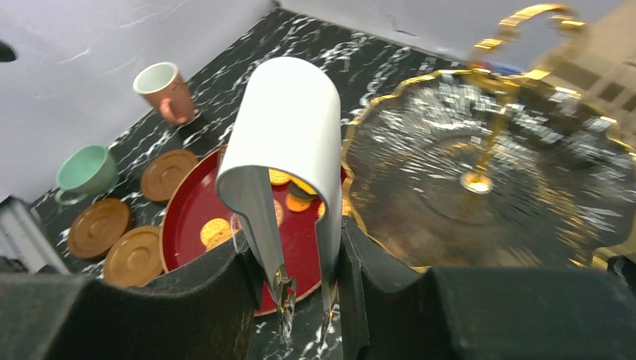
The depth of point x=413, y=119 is 0.236 m.
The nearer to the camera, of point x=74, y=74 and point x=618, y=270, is point x=618, y=270.
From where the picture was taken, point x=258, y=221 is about 0.103 m away.
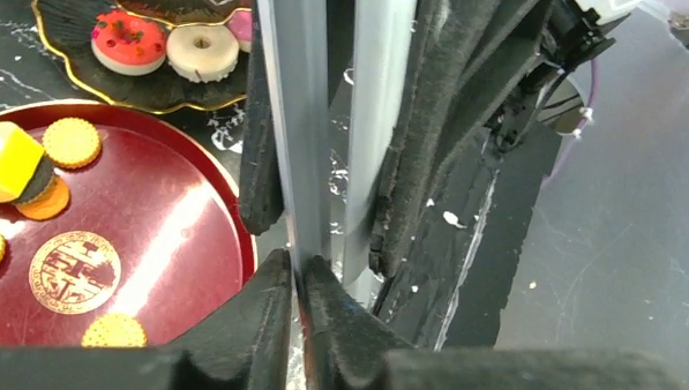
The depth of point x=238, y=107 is 0.506 m.
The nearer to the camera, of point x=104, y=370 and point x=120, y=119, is point x=104, y=370.
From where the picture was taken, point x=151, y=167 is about 0.452 m away.
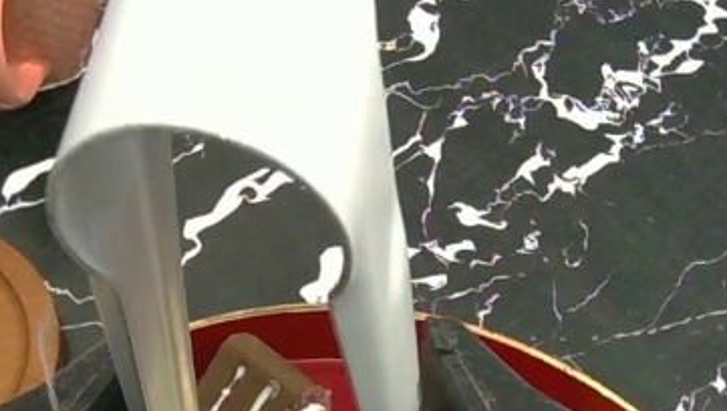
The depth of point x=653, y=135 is 0.393 m.
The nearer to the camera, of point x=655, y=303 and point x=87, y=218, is point x=87, y=218.
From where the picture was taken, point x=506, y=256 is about 0.349 m away.
